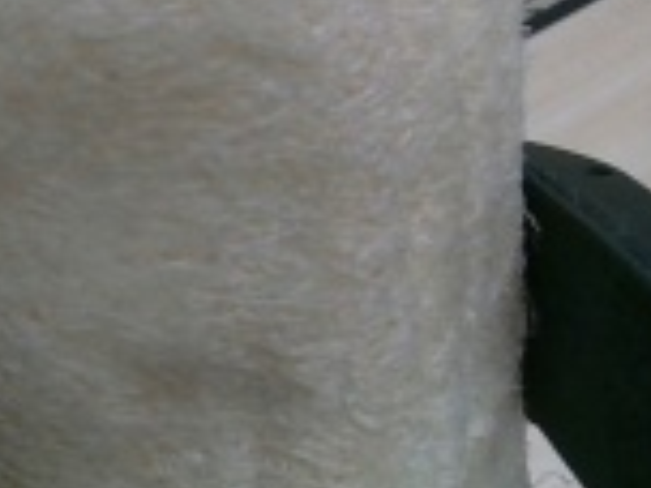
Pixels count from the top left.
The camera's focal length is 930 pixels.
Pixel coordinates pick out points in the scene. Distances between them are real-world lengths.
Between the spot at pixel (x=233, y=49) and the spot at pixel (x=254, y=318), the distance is 2 centimeters.
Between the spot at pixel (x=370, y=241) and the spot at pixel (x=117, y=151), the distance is 2 centimeters.
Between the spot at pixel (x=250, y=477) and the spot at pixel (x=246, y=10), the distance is 4 centimeters.
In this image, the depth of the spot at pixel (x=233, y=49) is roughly 7 centimeters.
